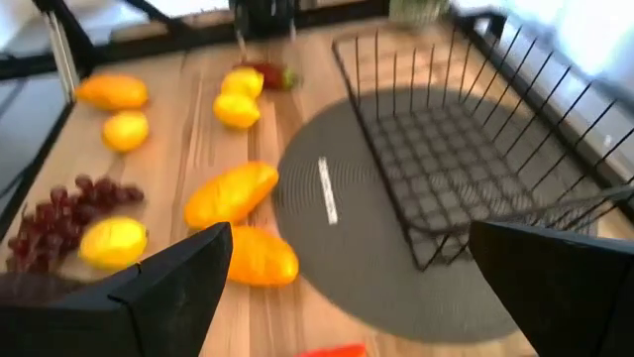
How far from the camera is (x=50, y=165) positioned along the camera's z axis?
0.483 m

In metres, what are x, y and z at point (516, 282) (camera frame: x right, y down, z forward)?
(0.052, 0.027, 0.085)

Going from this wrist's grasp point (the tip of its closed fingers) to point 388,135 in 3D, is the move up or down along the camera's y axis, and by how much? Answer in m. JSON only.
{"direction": "up", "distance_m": 0.081}

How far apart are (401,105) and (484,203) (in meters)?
0.200

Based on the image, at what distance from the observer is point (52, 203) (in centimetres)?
37.2

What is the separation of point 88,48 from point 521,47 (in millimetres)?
818

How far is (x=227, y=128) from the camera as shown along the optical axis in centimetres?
50.0

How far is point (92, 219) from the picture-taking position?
1.258 ft

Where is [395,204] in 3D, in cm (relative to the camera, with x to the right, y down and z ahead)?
(8.9, 3.0, 38.3)

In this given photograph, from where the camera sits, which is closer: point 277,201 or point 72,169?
point 277,201

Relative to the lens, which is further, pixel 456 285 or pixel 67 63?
pixel 67 63

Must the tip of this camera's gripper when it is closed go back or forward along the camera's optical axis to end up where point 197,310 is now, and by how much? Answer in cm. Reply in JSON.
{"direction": "back", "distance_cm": 2.7}

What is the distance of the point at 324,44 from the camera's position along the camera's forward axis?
0.632m

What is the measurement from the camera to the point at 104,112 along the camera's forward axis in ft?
1.825

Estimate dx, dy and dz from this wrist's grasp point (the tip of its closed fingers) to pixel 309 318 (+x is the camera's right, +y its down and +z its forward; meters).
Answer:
(-0.022, 0.118, 0.205)

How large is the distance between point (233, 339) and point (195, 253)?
0.880ft

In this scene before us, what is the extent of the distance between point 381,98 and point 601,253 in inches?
18.50

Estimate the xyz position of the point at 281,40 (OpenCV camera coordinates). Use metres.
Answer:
(-0.082, -0.286, 0.658)

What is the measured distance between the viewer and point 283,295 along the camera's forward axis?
330mm

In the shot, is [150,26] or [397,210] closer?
[397,210]

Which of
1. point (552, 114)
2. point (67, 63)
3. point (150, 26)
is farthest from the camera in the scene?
point (150, 26)

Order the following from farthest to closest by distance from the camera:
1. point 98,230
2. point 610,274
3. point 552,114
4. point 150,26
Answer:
point 150,26
point 552,114
point 98,230
point 610,274

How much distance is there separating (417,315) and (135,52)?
2.370 ft

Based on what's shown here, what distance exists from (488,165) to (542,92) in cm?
18.1

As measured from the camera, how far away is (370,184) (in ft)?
1.338

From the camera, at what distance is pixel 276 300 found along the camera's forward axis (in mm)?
327

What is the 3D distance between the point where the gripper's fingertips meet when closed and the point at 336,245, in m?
0.257
